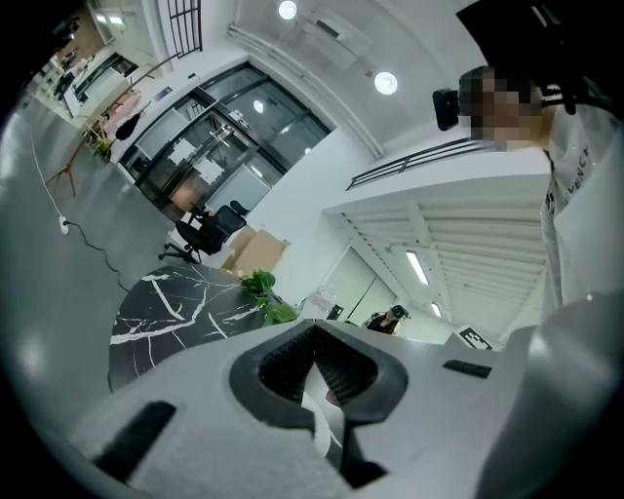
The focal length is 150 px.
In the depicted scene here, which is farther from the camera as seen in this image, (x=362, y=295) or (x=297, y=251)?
(x=362, y=295)

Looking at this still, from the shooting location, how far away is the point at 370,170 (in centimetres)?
327.9

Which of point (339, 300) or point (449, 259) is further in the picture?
point (339, 300)

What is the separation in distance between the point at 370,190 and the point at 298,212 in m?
1.623

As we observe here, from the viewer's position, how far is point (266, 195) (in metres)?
2.932

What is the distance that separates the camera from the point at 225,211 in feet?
6.625

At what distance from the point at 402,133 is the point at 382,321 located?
4.231m

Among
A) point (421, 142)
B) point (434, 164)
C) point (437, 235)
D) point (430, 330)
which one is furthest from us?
point (430, 330)

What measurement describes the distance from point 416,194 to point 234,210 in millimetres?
2507

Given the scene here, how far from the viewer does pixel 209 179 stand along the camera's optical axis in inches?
104.88

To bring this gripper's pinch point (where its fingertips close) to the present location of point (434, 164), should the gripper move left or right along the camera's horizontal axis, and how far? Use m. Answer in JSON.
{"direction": "right", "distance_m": 1.509}

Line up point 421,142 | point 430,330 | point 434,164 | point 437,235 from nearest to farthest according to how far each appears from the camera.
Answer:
point 434,164 → point 437,235 → point 421,142 → point 430,330

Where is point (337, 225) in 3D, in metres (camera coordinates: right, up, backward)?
(0.642, 0.603, -3.701)

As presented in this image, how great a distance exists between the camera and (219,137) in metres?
2.585

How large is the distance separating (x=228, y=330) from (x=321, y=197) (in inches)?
137.42

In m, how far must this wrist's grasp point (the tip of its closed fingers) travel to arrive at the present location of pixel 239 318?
0.302

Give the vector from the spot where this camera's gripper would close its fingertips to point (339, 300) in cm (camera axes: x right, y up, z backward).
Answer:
(77.3, -143.2, -397.1)

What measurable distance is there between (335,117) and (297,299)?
499.0 cm

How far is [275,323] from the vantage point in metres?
0.436

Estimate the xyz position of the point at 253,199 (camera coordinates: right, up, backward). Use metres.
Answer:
(-1.350, 1.134, -3.119)

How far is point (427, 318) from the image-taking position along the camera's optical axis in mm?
4384

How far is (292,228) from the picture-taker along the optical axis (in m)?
3.225

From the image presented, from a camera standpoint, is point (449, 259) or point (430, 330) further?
point (430, 330)

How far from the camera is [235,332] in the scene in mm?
259

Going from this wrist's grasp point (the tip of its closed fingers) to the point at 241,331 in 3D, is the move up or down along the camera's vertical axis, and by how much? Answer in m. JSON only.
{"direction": "down", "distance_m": 0.124}

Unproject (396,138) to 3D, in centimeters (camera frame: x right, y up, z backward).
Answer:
(214.5, 283.7, -296.4)

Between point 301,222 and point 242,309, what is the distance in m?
3.024
